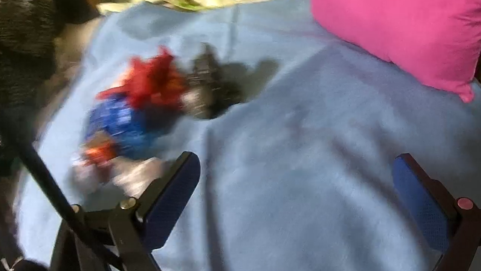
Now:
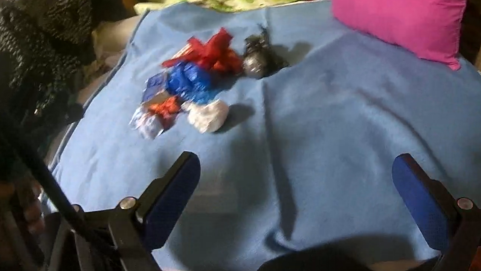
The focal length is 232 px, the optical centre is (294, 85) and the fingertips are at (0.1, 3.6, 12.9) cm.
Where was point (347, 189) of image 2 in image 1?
out of view
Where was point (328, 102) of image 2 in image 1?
[291, 165]
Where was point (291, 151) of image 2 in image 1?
[235, 244]
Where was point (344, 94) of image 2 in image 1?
[314, 152]
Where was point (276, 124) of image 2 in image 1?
[218, 199]
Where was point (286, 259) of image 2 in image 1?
out of view
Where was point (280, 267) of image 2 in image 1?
out of view
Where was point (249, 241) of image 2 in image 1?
out of view
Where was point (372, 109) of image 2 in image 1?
[351, 179]
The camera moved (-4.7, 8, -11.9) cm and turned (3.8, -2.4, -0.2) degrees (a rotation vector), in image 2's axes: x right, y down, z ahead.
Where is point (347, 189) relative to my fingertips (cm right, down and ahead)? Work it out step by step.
Same point in image 1: out of view, so can't triangulate
Depth by eye: about 25.1 cm
Right of the camera: about 6.3 cm
Down from the camera: about 12.3 cm
From the fingertips = (right, down, depth) - fingertips = (6.3, 12.3, 25.1) - (0.1, 3.6, 12.9) = (6.2, 8.7, 12.2) cm
Would the fingertips close on that exact spot? no
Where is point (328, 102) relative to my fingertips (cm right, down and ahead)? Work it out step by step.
Same point in image 1: (291, 165)
Lens distortion: small
Corrected for the turn = (291, 165) rotated by (-3.8, 2.4, 0.2) degrees = (300, 183)
Disparity in y = 183 - 102 = 81 px
Pixels from centre = 183 - 85 = 98 px
Depth = (focal length * move down - pixels from centre * move ahead) / disparity = (232 * 8 - 98 * (-11.9)) / 81 = (1856 - (-1166.2)) / 81 = 3022.2 / 81 = 37.3 cm
Right of the camera = (x - centre x) * depth / focal length = (328 - 294) * 37.3 / 232 = 5.5 cm
Down from the camera = (y - centre y) * depth / focal length = (102 - 85) * 37.3 / 232 = 2.7 cm
From the fingertips = (right, down, depth) - fingertips = (5.5, 2.7, 37.3) - (0.1, 3.6, 12.9) = (5.4, -0.9, 24.4) cm
Would the fingertips close on that exact spot? no
